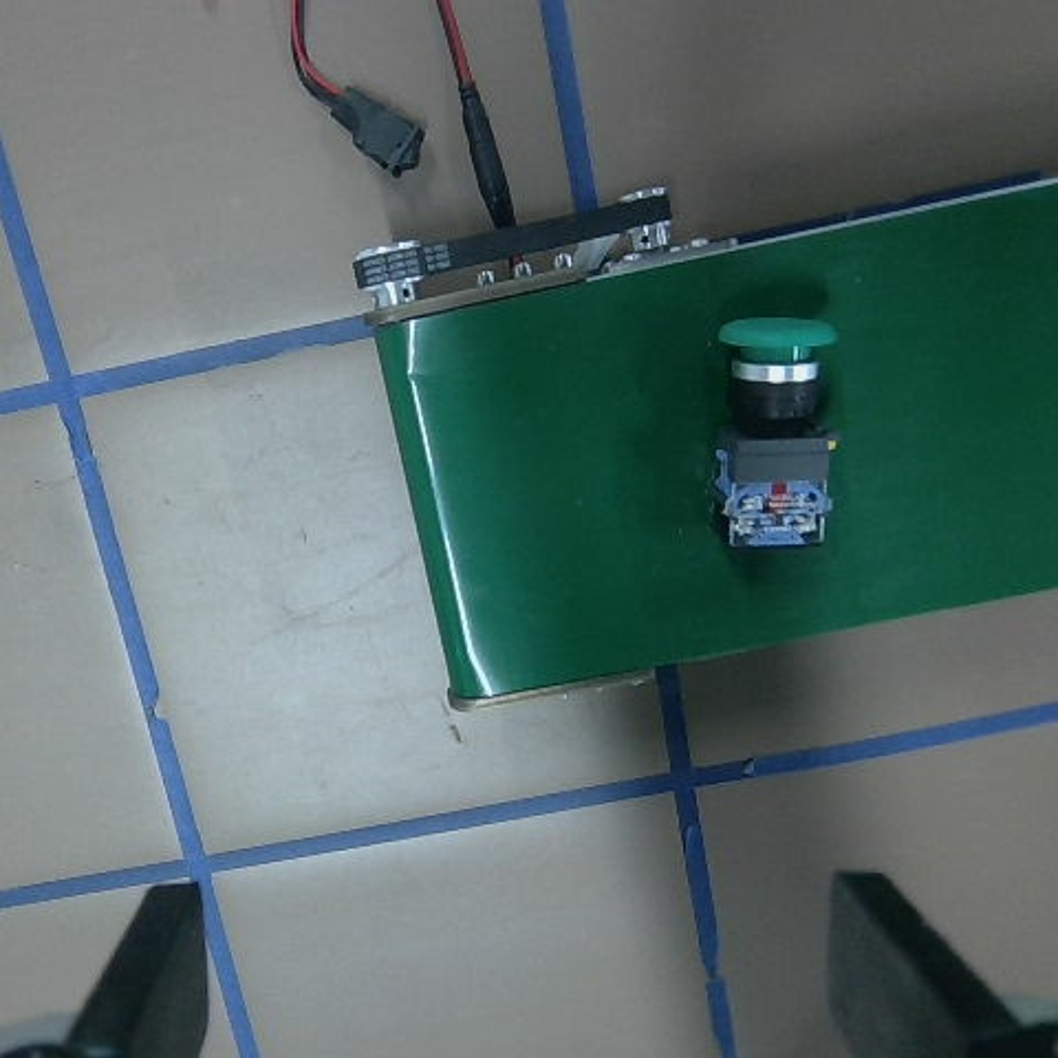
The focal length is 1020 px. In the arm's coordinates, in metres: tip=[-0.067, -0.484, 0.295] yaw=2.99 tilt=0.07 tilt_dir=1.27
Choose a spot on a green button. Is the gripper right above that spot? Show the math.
Green button: at (768, 340)
Where the gripper would land: (472, 569)
Gap right in the picture ≈ 0.104 m
Gap up in the picture ≈ 0.084 m
Picture right, in the arm's axes = (cos(yaw), sin(yaw)) = (cos(2.99), sin(2.99)) = (-0.989, 0.151)
Picture up, in the arm's axes = (-sin(yaw), cos(yaw)) = (-0.151, -0.989)
Move = gap right · picture right + gap up · picture up = 0.104 · (-0.989, 0.151) + 0.084 · (-0.151, -0.989) = (-0.116, -0.067) m
Goal = tip + move = (-0.067, -0.484) + (-0.116, -0.067) = (-0.183, -0.551) m
Distance to move = √((-0.116)² + (-0.067)²) = 0.134 m
Lined up (within 0.02 m)? 0.134 ≥ 0.02, so no
